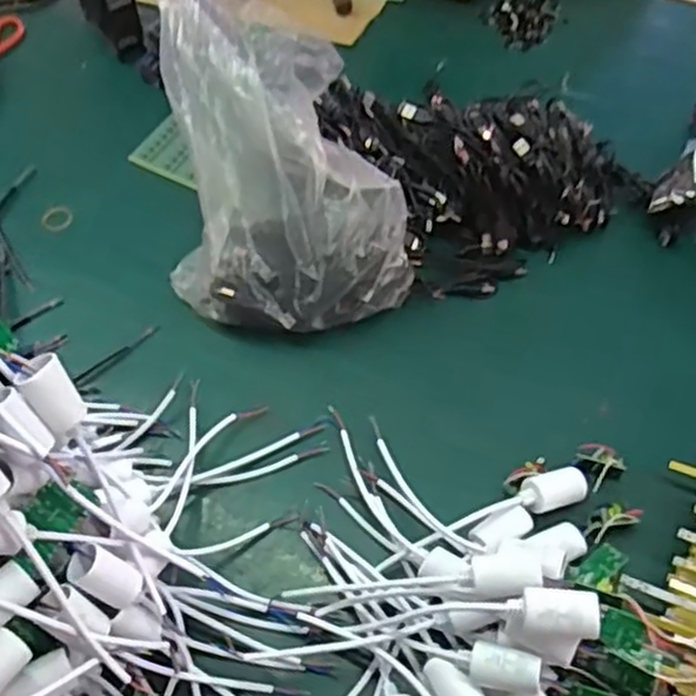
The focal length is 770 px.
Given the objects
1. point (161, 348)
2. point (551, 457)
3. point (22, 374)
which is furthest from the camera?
point (161, 348)

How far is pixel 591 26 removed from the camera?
96.8 cm

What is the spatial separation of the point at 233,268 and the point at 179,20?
222 millimetres

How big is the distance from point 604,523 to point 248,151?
0.431 metres

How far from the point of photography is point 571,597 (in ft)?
1.558

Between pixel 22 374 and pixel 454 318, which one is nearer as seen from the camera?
pixel 22 374

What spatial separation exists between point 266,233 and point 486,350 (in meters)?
0.228

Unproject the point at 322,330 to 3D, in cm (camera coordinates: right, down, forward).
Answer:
(-2.4, -1.6, 73.6)

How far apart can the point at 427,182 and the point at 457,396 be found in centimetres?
22.5

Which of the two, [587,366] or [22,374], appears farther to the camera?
[587,366]

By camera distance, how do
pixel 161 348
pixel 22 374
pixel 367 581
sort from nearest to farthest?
pixel 22 374 → pixel 367 581 → pixel 161 348

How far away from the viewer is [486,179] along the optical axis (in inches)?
29.21

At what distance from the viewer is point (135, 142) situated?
2.950 ft

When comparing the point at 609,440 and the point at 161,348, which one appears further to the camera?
the point at 161,348

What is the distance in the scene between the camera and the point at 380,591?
1.830 feet

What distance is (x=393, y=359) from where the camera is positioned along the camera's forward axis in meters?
0.728

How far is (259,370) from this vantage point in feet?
2.375

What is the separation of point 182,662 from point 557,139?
58.5 cm

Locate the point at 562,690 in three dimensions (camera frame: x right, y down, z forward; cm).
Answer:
(14.3, 22.9, 51.9)

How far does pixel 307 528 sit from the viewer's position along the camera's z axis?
2.027ft

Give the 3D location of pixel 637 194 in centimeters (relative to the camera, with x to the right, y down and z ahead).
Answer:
(29.2, -15.4, 80.3)

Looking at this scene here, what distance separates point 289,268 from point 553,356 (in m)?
0.249

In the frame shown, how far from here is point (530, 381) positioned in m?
0.695
